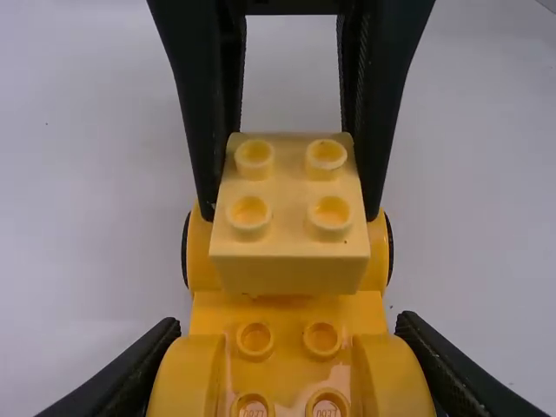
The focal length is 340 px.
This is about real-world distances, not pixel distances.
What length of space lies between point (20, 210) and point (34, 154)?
36mm

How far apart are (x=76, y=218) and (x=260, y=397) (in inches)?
4.02

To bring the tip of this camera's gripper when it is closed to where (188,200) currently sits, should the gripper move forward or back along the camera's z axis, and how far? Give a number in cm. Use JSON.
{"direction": "forward", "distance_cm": 4.5}

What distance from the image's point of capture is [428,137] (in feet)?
0.562

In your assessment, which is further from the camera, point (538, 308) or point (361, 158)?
point (538, 308)

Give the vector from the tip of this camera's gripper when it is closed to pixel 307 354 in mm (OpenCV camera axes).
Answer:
(5, 1, -11)

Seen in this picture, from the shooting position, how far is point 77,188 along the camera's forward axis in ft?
0.467

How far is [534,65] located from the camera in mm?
226

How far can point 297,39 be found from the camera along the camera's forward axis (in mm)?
242

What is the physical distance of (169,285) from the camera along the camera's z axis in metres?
0.114

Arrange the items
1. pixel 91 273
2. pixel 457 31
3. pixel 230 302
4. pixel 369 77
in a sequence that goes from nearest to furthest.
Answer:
1. pixel 369 77
2. pixel 230 302
3. pixel 91 273
4. pixel 457 31

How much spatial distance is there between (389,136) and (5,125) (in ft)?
0.623

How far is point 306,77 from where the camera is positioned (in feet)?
0.679

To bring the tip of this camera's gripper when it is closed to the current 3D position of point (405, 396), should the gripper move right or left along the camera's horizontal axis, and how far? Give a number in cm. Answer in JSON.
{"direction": "right", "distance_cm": 2.3}

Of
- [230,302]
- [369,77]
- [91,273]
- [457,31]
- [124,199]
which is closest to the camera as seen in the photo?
[369,77]

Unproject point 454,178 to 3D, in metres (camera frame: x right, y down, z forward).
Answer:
(0.076, -0.015, 0.152)

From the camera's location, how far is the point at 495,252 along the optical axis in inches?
4.98

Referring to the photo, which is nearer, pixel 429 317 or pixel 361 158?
pixel 361 158

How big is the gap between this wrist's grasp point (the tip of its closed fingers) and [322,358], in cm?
1.5

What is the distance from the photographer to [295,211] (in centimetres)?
7.7

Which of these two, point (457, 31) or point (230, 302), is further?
point (457, 31)

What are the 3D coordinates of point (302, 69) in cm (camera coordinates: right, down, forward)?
(1.1, -9.1, 21.4)

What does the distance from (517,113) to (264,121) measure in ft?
0.463

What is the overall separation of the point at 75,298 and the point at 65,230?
31 millimetres

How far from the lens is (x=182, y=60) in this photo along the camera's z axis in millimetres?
70

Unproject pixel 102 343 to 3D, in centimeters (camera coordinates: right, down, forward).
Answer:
(-5.5, 4.0, 10.1)

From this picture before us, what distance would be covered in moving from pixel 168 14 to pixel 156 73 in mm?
157
